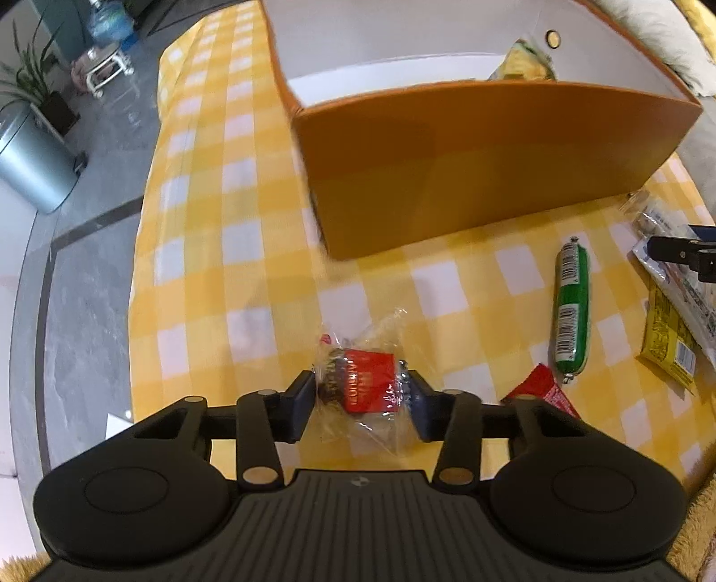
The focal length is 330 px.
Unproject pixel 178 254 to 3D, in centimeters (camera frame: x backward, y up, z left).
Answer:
(-20.6, 3.0, 12.4)

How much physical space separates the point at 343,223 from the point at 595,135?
0.150m

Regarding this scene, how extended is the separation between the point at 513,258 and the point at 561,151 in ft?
0.252

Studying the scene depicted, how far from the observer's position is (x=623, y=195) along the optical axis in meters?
0.211

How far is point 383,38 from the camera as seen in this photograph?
0.808ft

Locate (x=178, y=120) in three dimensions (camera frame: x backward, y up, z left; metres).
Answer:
(-0.263, 0.178, 0.180)

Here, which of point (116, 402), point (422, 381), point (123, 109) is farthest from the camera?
point (123, 109)

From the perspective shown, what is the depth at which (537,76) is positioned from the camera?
0.160 metres

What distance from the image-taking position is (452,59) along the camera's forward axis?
0.273 meters

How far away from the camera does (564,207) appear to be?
208 millimetres

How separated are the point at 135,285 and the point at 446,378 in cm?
22.0

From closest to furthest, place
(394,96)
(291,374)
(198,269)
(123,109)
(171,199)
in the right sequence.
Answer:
(394,96)
(291,374)
(198,269)
(171,199)
(123,109)

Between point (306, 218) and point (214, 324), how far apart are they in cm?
9.0

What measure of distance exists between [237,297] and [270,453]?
0.141m

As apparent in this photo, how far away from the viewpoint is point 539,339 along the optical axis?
179 mm

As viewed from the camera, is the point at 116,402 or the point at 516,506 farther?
the point at 116,402

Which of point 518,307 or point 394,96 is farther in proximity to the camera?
point 518,307

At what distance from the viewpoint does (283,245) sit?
0.206m

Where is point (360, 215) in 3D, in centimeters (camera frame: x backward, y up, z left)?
(-15.9, 4.0, -0.1)

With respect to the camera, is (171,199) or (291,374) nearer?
(291,374)

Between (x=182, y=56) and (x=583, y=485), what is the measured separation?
67.3 centimetres

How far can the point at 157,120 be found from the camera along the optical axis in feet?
2.881

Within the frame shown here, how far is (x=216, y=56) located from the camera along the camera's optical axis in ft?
1.012
